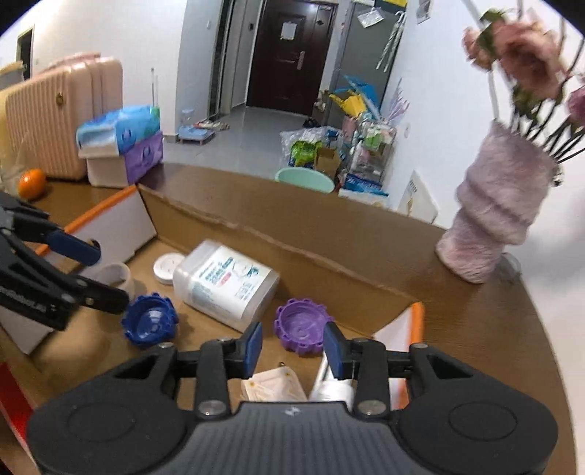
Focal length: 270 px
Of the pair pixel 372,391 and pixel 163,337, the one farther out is pixel 163,337.
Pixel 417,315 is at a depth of 202 mm.
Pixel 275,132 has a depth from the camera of 3191 mm.
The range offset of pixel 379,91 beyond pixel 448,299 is 1899 mm.
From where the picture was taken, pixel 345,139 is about 2218 mm away.
